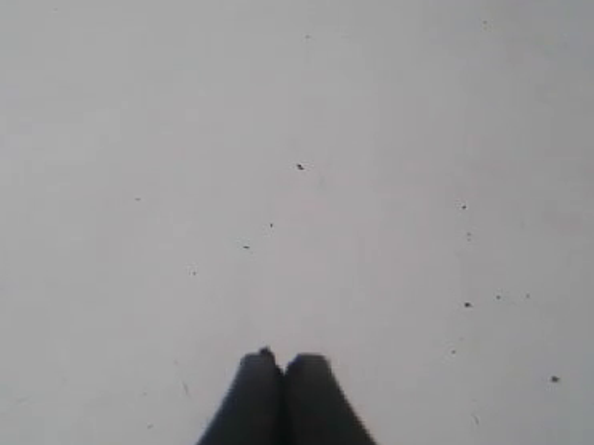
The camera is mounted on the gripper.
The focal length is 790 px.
**Work out how far the spot at pixel column 573, row 263 is from the camera's viewpoint.**
28.9 cm.

**How far apart, point to point, are the spot at pixel column 176, row 364 and the spot at pixel column 228, row 64?**
20.0 cm.

**camera to the spot at pixel column 277, row 327 longer than camera to the spot at pixel column 228, row 64? Write 1 for yes and 0 for no.**
0

**Could you tell me how far apart the spot at pixel column 573, row 263 and the spot at pixel column 128, row 141 really are?**
21.6 cm.

**What's farther from the viewpoint: the spot at pixel column 128, row 141 or the spot at pixel column 325, row 325?**
The spot at pixel column 128, row 141.

**What's the length of the vector from the spot at pixel column 325, row 325 to the spot at pixel column 461, row 410?**
5.7 cm.

**Depth estimate for the spot at pixel column 176, row 364, please.**
28.4 cm.

